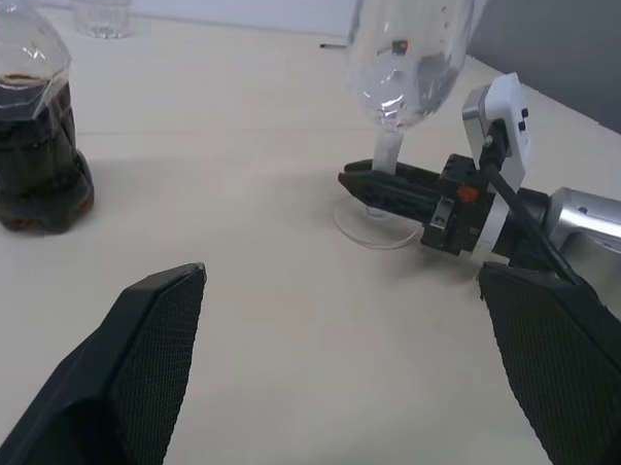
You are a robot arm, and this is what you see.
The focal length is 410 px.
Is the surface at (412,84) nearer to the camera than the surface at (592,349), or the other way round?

The surface at (592,349) is closer to the camera.

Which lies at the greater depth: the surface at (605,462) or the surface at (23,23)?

Farther: the surface at (23,23)

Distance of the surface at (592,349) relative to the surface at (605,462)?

Estimated: 0.017 meters.

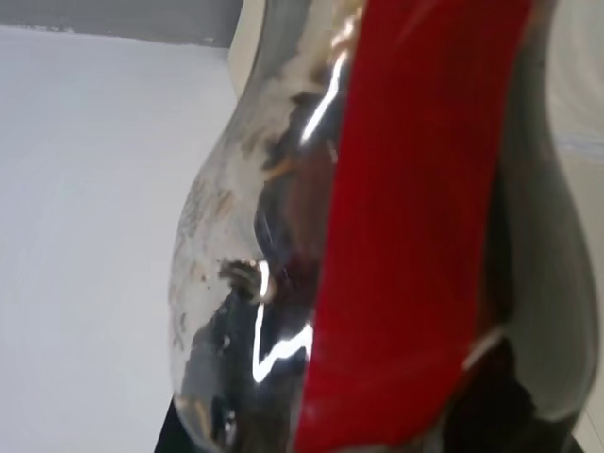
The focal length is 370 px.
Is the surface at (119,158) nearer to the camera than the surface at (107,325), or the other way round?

The surface at (107,325) is closer to the camera.

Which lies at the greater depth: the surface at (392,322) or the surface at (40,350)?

Farther: the surface at (40,350)

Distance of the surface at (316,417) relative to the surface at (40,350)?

Estimated: 0.454 meters.

